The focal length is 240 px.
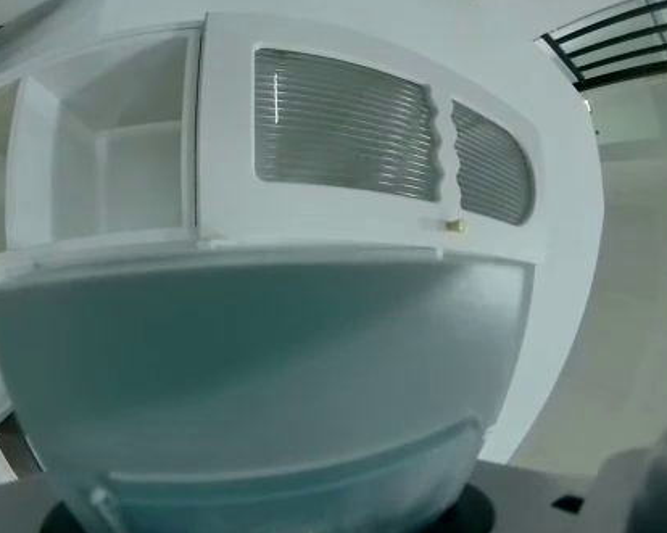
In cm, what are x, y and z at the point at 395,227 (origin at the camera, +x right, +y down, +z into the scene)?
(8.4, -5.3, 34.3)

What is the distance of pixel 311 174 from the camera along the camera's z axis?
0.297m

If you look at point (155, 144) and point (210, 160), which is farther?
point (155, 144)

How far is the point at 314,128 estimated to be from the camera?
29.9 centimetres

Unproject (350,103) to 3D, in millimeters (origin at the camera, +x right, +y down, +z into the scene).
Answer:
(31, -220, 318)

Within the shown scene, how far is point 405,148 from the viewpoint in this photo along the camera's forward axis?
1.154ft

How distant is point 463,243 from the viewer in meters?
0.400

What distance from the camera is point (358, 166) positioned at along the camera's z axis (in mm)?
322

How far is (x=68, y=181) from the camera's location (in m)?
0.257

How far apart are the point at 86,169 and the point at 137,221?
0.488ft

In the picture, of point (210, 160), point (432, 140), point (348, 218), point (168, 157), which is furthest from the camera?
point (168, 157)

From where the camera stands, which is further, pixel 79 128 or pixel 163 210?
pixel 163 210

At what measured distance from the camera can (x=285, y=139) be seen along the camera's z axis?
28.5cm

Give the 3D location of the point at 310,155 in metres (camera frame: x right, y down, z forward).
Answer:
(-0.024, -0.137, 0.297)

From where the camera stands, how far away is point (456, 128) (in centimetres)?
39.4

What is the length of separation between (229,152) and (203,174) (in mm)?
39

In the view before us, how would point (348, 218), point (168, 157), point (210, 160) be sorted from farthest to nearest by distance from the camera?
point (168, 157) → point (348, 218) → point (210, 160)

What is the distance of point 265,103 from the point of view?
272mm

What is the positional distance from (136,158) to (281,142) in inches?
14.69

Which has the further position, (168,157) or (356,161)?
(168,157)

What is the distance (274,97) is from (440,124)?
0.838 ft

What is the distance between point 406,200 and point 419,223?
37 millimetres

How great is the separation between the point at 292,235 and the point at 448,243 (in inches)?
9.76
